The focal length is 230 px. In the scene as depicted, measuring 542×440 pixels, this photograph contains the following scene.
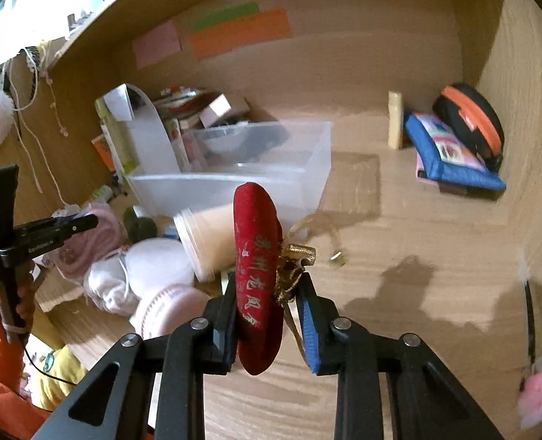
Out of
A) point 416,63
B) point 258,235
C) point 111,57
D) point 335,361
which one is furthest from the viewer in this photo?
point 111,57

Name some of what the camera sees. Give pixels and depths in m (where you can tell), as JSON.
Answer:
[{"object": "bin", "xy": [233, 183]}, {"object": "blue pouch", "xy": [455, 154], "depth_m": 0.208}, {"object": "red cloth pouch", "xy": [256, 244], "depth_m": 0.087}]

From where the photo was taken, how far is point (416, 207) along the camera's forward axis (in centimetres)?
23.7

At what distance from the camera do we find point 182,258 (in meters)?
0.188

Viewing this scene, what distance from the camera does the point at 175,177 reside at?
23.1 cm

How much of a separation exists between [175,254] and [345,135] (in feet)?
1.224

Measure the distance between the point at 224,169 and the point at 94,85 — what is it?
1.427 feet

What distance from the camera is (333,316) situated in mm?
84

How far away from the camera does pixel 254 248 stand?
87 mm

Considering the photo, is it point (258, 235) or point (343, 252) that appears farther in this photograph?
point (343, 252)

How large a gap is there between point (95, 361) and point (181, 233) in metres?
0.170

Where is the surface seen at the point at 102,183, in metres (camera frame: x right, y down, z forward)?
(-0.418, -0.092, 0.460)

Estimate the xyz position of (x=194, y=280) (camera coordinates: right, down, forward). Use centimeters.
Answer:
(-7.2, 5.7, 20.6)

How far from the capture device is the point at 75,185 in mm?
386

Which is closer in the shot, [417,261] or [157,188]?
[417,261]

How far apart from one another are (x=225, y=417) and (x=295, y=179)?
0.192 meters

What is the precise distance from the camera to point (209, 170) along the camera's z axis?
15.99 inches

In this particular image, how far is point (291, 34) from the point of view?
0.314m
